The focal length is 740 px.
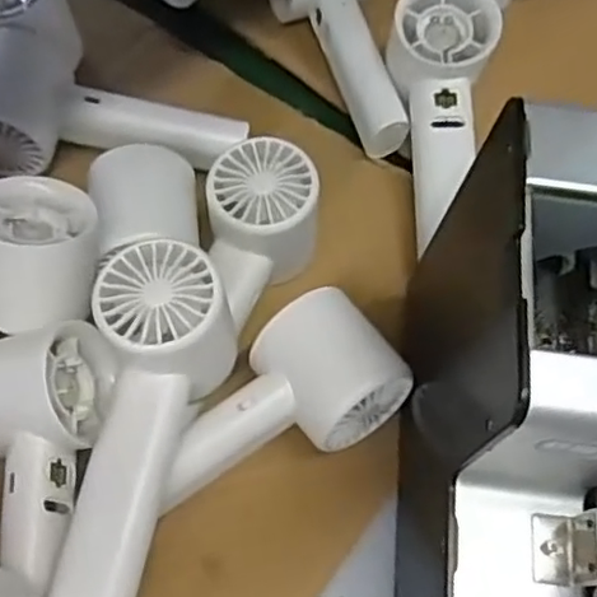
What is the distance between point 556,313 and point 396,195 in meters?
0.131

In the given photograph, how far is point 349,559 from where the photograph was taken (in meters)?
0.332

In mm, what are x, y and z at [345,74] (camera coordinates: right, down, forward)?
(26, -127, 453)

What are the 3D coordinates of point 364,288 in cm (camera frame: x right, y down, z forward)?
(3.5, -0.4, 40.8)

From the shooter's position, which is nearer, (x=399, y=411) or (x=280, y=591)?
(x=280, y=591)

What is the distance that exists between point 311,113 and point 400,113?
0.189 feet

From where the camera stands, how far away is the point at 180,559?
1.029 feet

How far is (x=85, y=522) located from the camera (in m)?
0.281

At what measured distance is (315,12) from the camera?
0.472 m

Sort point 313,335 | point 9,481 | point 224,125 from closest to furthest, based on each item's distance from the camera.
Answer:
point 9,481, point 313,335, point 224,125

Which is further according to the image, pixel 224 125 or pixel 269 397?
pixel 224 125

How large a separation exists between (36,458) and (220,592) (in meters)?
0.101

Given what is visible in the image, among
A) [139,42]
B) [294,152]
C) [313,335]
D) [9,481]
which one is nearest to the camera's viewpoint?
[9,481]

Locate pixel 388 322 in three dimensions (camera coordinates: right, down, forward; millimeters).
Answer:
(47, 14, 392)

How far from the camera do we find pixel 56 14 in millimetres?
427

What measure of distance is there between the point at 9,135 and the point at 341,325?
20.7 centimetres

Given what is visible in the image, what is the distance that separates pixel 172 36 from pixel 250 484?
30.0cm

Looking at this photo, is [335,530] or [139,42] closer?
[335,530]

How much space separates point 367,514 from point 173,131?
22.6 cm

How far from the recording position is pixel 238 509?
0.336 metres

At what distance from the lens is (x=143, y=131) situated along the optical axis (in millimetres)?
406

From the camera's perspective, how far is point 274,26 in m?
0.499

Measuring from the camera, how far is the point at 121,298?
11.91 inches
